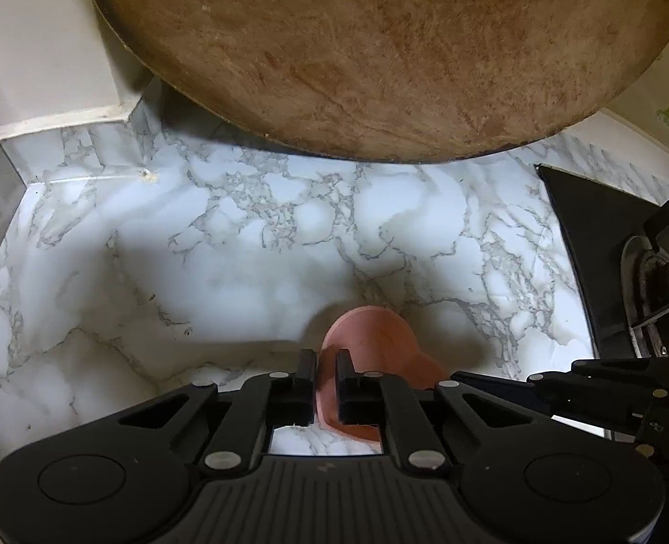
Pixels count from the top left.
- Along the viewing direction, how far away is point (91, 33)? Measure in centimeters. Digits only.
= 12.7
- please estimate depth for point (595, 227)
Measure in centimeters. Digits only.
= 27.3
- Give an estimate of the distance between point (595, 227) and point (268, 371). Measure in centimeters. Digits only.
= 32.5
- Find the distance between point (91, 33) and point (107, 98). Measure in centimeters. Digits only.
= 5.3
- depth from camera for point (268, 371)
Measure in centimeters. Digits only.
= 18.0
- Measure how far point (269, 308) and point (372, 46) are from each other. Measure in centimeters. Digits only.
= 16.1
